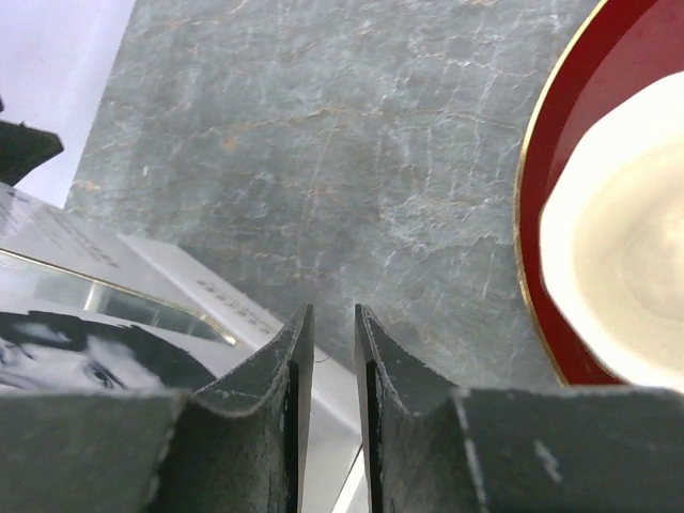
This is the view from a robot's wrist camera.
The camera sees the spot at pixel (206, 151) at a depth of 15.0 inches.
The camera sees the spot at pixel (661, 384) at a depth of 3.7 inches.
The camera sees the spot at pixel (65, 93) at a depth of 20.9 inches.
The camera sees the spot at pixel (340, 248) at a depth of 11.3 inches.
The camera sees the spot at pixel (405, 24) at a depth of 11.1 inches.
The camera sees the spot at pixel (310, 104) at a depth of 12.6 inches.
